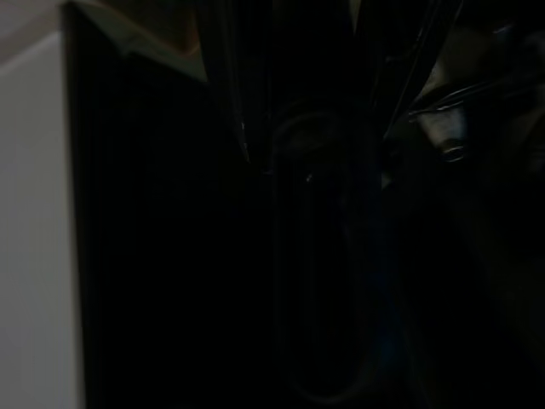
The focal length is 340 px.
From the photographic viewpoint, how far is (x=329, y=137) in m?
0.072

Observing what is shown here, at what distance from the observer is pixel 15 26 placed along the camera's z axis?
818mm

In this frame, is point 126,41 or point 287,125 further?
point 126,41

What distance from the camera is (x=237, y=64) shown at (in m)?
0.064

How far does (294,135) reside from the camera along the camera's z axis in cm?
7.3

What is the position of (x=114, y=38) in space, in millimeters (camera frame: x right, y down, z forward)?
(-398, -425, 850)

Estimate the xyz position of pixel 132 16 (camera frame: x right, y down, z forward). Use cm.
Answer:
(-35.5, -48.3, 85.5)

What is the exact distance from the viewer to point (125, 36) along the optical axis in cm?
87.5

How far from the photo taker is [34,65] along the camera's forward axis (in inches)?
30.88

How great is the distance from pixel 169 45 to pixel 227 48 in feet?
3.147

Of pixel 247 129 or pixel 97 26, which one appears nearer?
pixel 247 129

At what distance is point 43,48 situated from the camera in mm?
786

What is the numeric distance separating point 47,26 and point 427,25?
1000mm

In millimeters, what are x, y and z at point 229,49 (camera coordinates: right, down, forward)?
(-8, -29, 63)

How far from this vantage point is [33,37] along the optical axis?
80.2 centimetres

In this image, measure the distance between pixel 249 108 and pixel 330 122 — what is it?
1.7cm

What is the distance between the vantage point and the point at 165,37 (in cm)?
87.7

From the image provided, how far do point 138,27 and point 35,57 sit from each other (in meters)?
0.249

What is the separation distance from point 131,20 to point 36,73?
0.858 feet
